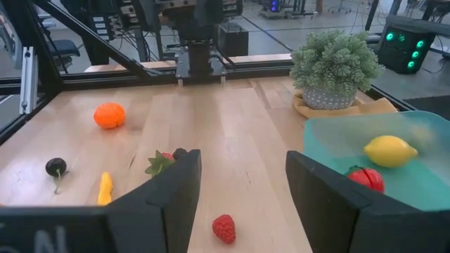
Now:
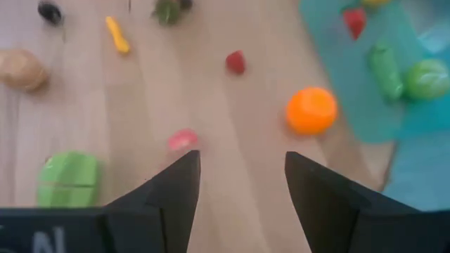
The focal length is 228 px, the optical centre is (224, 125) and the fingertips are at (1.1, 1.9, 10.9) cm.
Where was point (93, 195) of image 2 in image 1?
out of view
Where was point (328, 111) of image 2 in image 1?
out of view
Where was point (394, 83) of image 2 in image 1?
out of view
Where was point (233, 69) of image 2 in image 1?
[219, 237]
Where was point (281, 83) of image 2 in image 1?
out of view
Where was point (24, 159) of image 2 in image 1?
out of view
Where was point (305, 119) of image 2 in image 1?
out of view
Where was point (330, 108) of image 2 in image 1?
out of view
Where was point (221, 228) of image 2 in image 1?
out of view
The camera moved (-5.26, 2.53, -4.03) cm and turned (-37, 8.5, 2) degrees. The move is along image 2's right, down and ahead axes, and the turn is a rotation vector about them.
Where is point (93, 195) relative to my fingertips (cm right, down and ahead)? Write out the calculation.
In image 1: out of view, so can't triangulate
Depth ~ 21.3 cm
Right of the camera ~ -12.4 cm
Down from the camera ~ 6.6 cm
Offset = (right, down, depth) - fingertips = (-12.4, 6.6, 21.3) - (1.1, 1.9, 10.9) = (-13.5, 4.7, 10.4) cm
Would the fingertips close on that exact spot? no
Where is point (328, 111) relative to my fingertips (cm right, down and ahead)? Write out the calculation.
In image 1: out of view, so can't triangulate
Depth ~ 23.6 cm
Right of the camera = (x - centre x) * depth / focal length = (328 - 224) * 23.6 / 228 = 10.8 cm
Down from the camera = (y - centre y) * depth / focal length = (111 - 125) * 23.6 / 228 = -1.4 cm
Offset = (right, down, depth) - fingertips = (10.8, -1.4, 23.6) - (1.1, 1.9, 10.9) = (9.7, -3.3, 12.7) cm
Would the fingertips close on that exact spot? no
